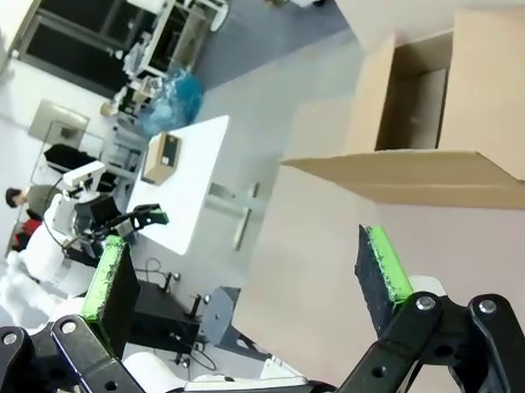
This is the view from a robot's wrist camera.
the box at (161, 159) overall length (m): 0.25
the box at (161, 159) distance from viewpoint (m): 1.97
